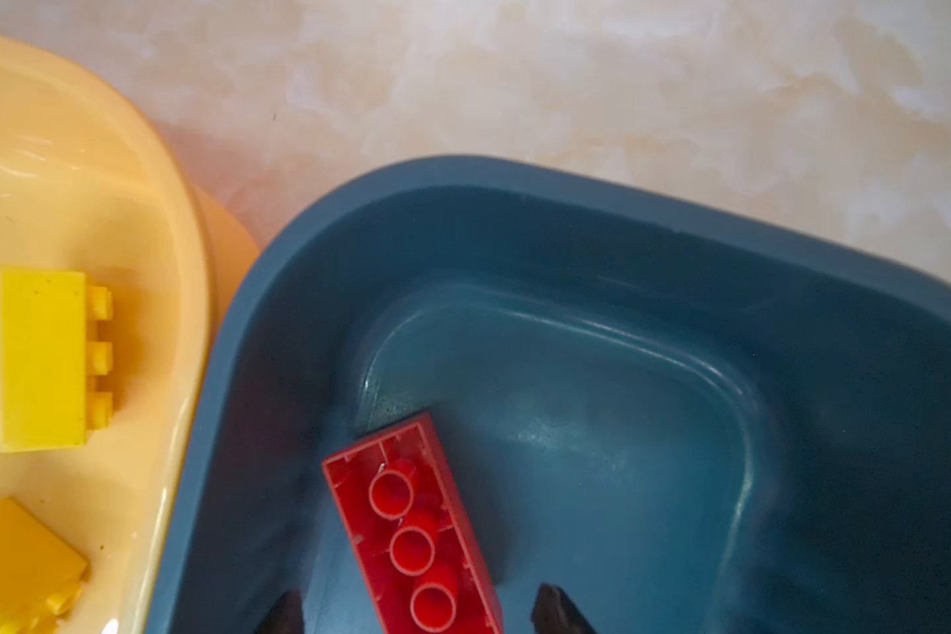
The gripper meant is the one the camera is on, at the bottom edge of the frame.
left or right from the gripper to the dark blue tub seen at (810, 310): Right
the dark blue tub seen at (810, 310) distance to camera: 88 millimetres
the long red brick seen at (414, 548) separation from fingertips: 35 millimetres
